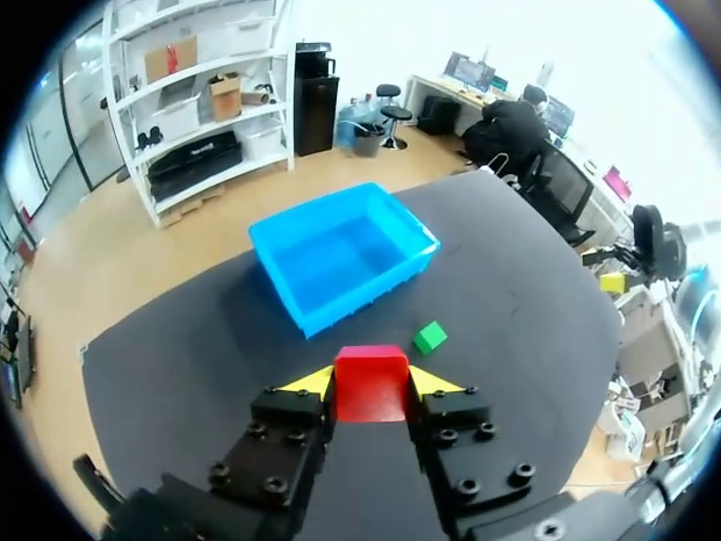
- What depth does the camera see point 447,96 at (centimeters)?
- 220.3 centimeters
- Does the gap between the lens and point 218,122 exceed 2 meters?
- nope
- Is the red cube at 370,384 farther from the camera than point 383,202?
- nope
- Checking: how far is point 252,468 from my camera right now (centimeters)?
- 4.5 centimeters
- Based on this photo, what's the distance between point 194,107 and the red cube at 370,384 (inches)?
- 60.7 inches
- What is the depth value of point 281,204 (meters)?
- 1.486 meters
